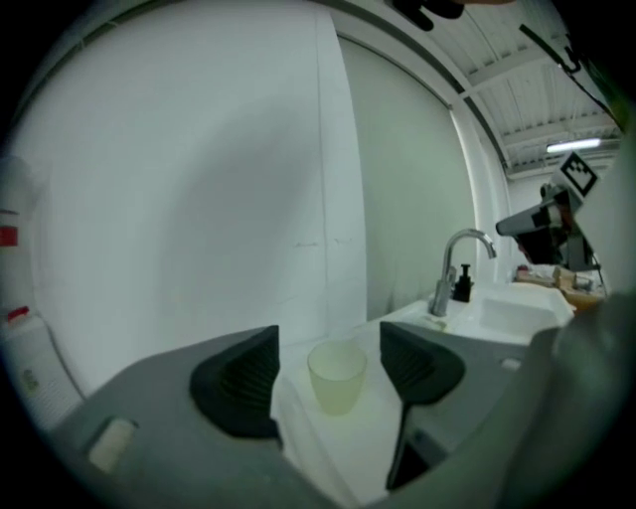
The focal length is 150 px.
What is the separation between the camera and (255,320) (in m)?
0.28

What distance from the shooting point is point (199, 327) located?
23.0cm

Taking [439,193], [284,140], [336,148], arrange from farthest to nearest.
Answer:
[439,193] > [336,148] > [284,140]

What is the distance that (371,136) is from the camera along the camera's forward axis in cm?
57.8

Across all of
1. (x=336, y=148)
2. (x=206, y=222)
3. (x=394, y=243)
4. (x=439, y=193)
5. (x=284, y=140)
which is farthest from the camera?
(x=439, y=193)

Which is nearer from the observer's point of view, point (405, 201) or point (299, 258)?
point (299, 258)

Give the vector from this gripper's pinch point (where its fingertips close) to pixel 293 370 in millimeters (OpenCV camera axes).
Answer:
(-61, 169, 128)

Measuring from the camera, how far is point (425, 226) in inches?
28.70

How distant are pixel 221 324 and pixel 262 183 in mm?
295

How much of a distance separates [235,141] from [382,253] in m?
0.60

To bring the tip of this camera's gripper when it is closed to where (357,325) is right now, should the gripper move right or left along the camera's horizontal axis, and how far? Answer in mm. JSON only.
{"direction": "right", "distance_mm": 87}

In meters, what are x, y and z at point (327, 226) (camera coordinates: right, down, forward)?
(0.013, -0.060, 0.334)

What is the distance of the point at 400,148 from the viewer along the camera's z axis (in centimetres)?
65.6

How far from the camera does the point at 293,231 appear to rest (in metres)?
0.30

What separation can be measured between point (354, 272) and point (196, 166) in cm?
42.1

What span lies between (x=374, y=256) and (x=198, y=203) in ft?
1.88

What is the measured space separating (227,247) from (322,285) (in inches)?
8.38

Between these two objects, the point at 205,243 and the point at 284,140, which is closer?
the point at 205,243

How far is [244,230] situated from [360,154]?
22.06 inches

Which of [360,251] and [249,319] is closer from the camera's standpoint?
[249,319]

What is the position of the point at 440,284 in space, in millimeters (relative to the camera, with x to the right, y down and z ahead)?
(401, 108, 423)

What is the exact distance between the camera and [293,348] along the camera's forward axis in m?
0.29

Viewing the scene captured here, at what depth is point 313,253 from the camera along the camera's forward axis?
321mm

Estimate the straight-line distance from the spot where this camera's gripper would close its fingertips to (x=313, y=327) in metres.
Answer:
0.25

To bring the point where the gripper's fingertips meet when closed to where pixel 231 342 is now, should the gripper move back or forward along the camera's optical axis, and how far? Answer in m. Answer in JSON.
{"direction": "back", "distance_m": 0.056}

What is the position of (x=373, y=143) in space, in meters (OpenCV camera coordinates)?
(0.237, -0.504, 0.582)

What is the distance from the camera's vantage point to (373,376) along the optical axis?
0.755 ft
